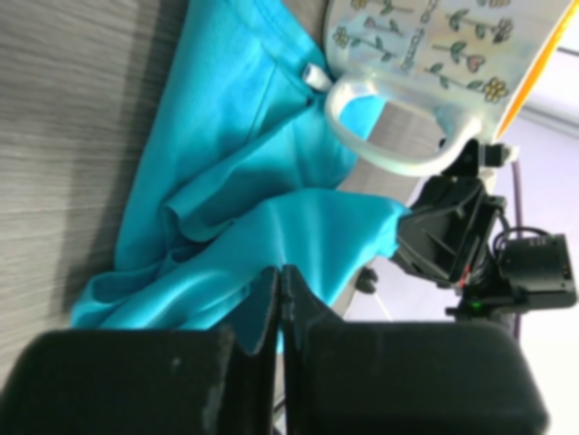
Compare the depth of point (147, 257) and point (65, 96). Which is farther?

Point (147, 257)

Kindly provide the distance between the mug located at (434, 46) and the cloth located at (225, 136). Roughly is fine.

Roughly 117 mm

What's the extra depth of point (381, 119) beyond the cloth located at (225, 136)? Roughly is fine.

Roughly 189 mm

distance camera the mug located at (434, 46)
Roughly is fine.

Roughly 181 mm

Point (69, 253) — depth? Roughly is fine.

Roughly 160 mm

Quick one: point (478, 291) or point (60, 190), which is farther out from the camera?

Point (478, 291)

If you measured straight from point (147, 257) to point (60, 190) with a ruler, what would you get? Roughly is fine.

Roughly 56 mm

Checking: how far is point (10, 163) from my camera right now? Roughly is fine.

Roughly 123 mm

